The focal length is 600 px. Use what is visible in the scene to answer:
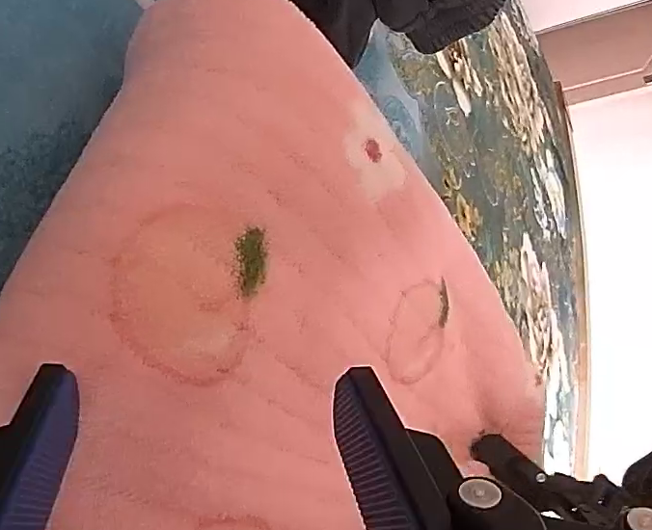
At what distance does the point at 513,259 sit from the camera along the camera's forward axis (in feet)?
2.46

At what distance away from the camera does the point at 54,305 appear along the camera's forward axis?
0.13 meters

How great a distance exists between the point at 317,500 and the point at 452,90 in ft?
1.85

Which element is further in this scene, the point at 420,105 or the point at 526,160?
the point at 526,160

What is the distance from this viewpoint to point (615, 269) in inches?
99.49

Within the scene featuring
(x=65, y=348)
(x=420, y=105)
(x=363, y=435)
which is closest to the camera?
(x=363, y=435)

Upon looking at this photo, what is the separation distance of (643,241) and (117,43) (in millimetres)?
2791

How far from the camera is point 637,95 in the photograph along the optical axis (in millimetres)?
2825

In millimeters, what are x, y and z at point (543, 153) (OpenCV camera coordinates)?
(453, -216, 1145)

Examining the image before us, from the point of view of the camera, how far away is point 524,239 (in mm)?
822

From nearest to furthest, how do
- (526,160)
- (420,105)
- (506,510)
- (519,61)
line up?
(506,510) < (420,105) < (526,160) < (519,61)

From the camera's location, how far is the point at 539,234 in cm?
93.6

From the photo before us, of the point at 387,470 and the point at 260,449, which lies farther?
the point at 260,449

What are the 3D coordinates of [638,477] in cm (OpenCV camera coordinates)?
(20.1, 13.2, 31.7)

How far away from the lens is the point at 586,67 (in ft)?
10.01

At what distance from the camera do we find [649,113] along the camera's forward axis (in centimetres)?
274.8

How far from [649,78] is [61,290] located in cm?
340.3

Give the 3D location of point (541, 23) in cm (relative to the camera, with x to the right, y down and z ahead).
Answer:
(77.3, -79.2, 182.0)

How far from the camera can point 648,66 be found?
281.7cm

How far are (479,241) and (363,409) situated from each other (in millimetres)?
545

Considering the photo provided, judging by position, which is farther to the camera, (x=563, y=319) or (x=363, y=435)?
(x=563, y=319)

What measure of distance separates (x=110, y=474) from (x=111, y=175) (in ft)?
0.25

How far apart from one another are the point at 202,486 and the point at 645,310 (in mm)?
2686
